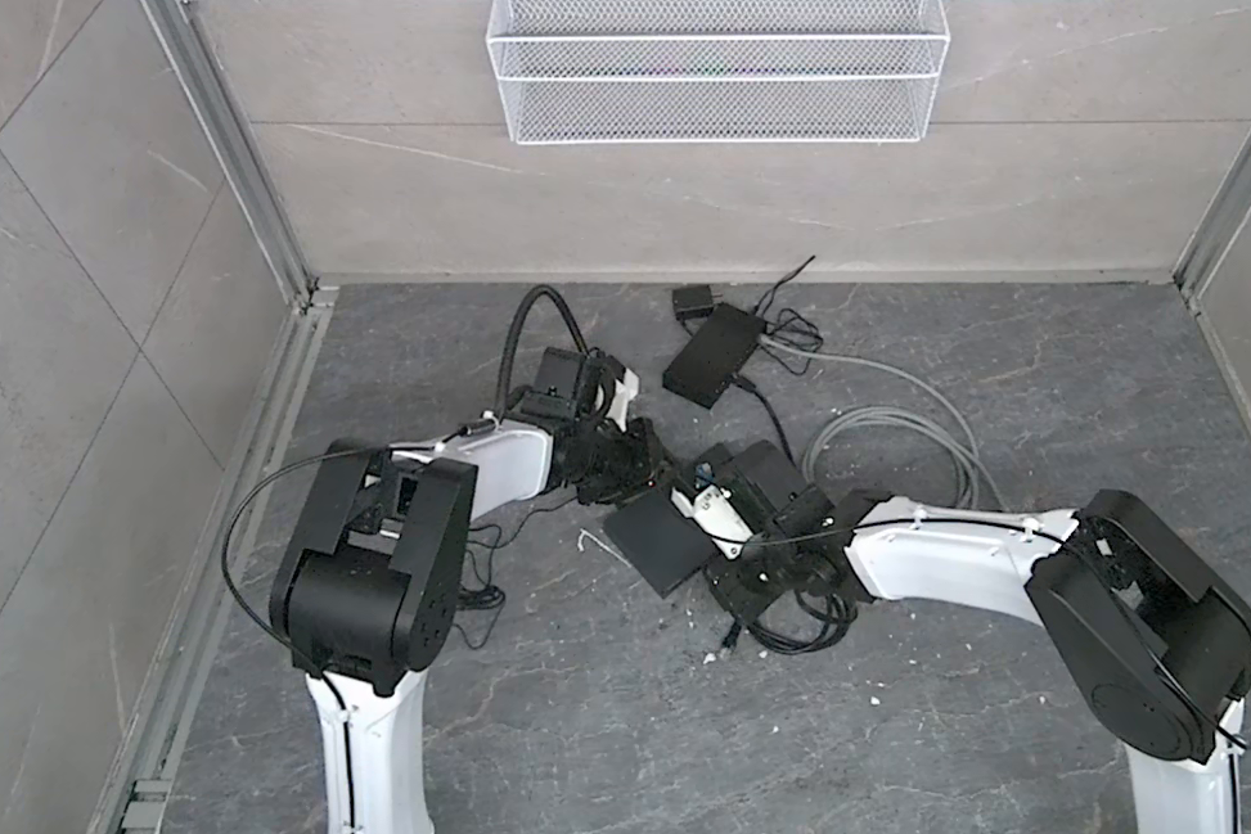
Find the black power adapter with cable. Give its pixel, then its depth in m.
(692, 302), 1.200 m
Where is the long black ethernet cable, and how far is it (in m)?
(737, 377), 1.124 m
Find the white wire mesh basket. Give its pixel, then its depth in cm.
(565, 73), 95.9 cm
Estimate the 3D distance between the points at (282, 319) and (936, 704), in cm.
95.1
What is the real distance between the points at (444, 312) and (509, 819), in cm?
63.2
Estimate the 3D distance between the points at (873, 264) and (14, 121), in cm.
93.3
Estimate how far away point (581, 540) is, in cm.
99.0
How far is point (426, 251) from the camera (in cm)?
123.6
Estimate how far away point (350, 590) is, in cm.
54.6
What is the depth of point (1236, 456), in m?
1.07
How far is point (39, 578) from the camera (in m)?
0.79
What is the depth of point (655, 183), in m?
1.16
